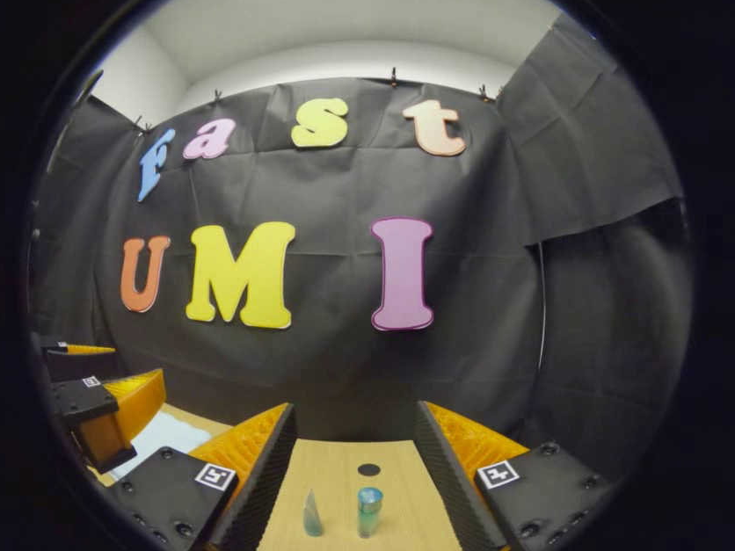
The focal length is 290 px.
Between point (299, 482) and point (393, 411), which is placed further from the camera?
point (393, 411)

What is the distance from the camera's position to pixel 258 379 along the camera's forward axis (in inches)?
28.37

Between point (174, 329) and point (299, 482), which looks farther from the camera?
point (174, 329)

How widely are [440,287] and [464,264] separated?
0.335 ft

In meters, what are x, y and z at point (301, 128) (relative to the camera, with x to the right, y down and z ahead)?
(-0.200, -0.535, 0.792)

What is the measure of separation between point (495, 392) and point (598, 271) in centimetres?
48.4

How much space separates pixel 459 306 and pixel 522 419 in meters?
0.51

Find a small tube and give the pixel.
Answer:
[312,515]

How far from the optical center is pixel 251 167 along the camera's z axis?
774 mm

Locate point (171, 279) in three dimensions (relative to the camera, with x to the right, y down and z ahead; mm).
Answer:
(-579, -5, 717)

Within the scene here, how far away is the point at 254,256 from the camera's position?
74.6 cm

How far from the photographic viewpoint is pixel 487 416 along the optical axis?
0.71 m

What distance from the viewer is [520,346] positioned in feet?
2.42

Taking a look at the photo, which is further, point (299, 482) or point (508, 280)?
point (508, 280)

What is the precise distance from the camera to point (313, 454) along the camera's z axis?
2.014ft

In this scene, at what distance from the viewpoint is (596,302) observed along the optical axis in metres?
0.58

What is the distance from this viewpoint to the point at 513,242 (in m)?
0.78

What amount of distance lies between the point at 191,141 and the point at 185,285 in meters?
0.56
